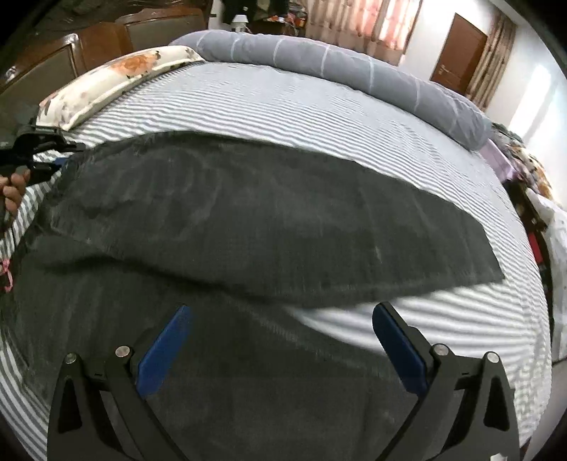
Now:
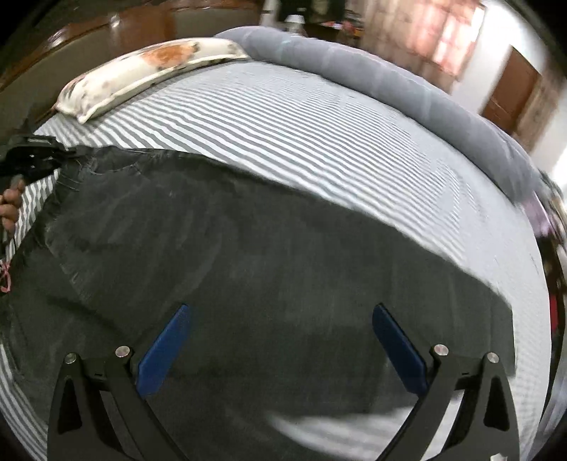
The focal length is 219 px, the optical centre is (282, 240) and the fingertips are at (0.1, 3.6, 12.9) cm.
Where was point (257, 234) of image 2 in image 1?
[248, 175]
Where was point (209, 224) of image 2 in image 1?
[207, 175]
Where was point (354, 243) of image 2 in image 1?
[324, 174]
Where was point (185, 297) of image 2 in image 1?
[196, 226]
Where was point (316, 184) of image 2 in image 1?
[285, 140]
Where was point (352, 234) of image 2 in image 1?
[322, 168]
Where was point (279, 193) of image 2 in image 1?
[258, 148]
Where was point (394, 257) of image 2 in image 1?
[359, 181]
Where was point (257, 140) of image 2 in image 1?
[230, 118]
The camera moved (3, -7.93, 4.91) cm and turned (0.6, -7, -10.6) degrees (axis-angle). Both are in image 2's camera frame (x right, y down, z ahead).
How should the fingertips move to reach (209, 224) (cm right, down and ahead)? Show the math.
Match in image 1: (207, 175)
Lens distortion: too large to triangulate
Depth by eye ~ 22.5 cm
Right of the camera ~ -7.9 cm
Down from the camera ~ -1.7 cm
Offset = (right, down, depth) - fingertips = (-7.9, -1.7, 22.5) - (0.1, 3.6, 12.9) = (-8.0, -5.3, 9.6) cm
If I closed now, would that point be between the fingertips? no
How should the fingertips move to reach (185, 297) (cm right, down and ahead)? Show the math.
Match in image 1: (196, 226)
Lens distortion: too large to triangulate
Depth by eye ~ 17.5 cm
Right of the camera ~ -8.6 cm
Down from the camera ~ 5.0 cm
Offset = (right, down, depth) - fingertips = (-8.6, 5.0, 17.5) - (0.1, 3.6, 12.9) = (-8.7, 1.4, 4.6) cm
If I closed now, would that point be between the fingertips? no
